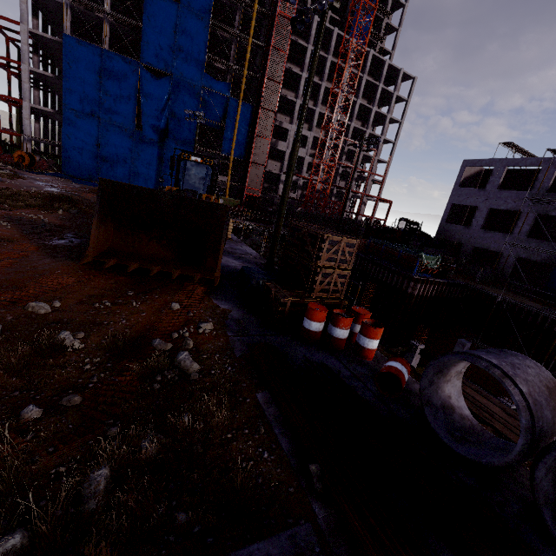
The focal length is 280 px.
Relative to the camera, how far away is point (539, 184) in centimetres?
2472

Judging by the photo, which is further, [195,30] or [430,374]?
[195,30]

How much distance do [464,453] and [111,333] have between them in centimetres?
674

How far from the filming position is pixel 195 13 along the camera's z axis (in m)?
36.5

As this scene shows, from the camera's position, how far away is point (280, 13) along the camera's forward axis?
39500mm

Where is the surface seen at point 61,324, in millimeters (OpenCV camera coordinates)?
(-4389, 941, 5629)

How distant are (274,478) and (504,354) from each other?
163 inches

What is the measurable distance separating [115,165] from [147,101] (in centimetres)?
959

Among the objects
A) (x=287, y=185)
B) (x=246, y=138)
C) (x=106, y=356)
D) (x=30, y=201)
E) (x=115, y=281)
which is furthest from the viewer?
(x=246, y=138)

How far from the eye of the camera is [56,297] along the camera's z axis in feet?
21.2

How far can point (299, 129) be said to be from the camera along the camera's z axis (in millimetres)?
11648

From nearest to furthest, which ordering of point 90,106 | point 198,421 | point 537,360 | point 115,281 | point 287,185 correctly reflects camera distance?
point 198,421 → point 115,281 → point 287,185 → point 537,360 → point 90,106

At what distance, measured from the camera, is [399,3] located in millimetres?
53656

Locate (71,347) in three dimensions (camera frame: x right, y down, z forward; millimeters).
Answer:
(-3636, 1232, 4898)

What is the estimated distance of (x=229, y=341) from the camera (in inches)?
252

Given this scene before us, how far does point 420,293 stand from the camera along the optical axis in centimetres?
2098

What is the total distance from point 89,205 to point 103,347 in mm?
18755

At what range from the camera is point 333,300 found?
8.22 m

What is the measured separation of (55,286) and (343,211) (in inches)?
1096

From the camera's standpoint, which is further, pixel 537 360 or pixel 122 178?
pixel 122 178

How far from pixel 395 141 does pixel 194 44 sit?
41.5m

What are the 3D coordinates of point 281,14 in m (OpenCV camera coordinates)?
(0.56, -37.58, 39.62)

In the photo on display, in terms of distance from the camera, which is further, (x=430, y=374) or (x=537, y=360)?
(x=537, y=360)
